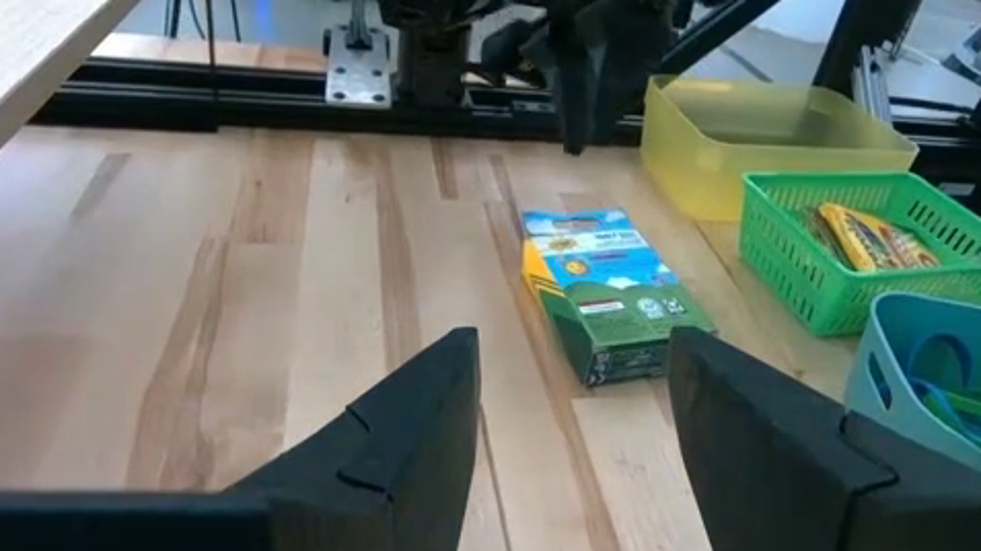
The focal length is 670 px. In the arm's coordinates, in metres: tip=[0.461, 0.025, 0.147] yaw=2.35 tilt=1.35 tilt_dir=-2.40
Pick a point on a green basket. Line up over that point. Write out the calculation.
Green basket: at (827, 290)
Where the gripper would land: below the picture
Error right in the picture ≈ 0.182 m
Error up in the picture ≈ 0.214 m
Picture right, in the arm's axes = (cos(yaw), sin(yaw)) = (cos(2.35), sin(2.35)) = (-0.703, 0.711)
Picture up, in the arm's axes = (-sin(yaw), cos(yaw)) = (-0.711, -0.703)
Move = error right × picture right + error up × picture up = 0.182 × (-0.703, 0.711) + 0.214 × (-0.711, -0.703) = (-0.280, -0.021) m
New position = tip + move = (0.461, 0.025) + (-0.280, -0.021) = (0.181, 0.004) m
Length of the move = √((-0.280)² + (-0.021)²) = 0.281 m
Lined up already (within 0.02 m)? 0.281 ≥ 0.02, so no
